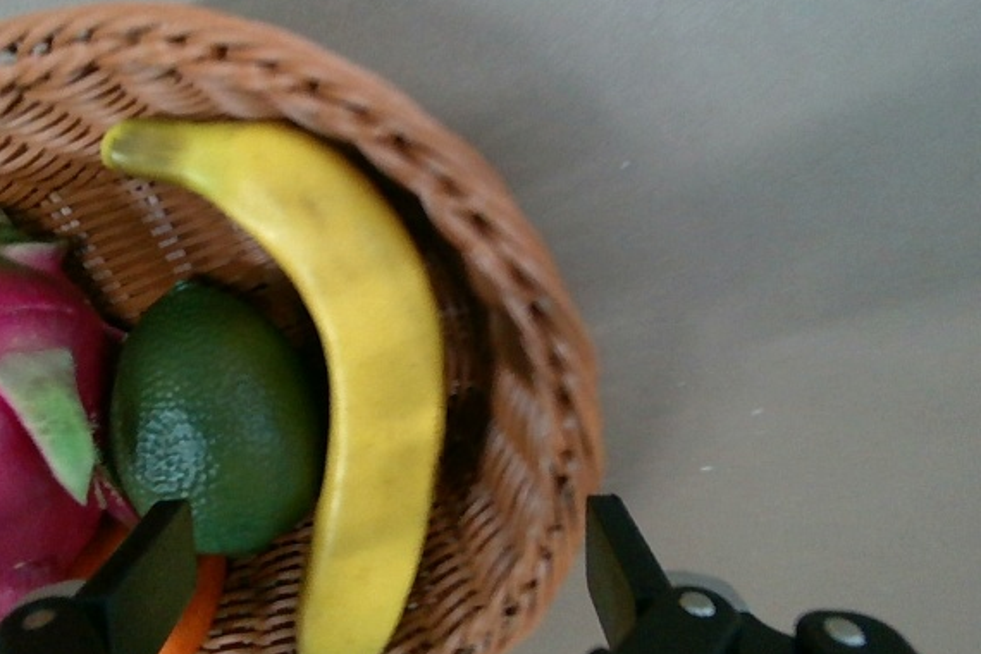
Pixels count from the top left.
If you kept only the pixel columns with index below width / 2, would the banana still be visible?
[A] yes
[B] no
A
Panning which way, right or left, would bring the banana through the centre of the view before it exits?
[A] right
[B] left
B
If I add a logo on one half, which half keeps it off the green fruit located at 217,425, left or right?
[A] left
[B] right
B
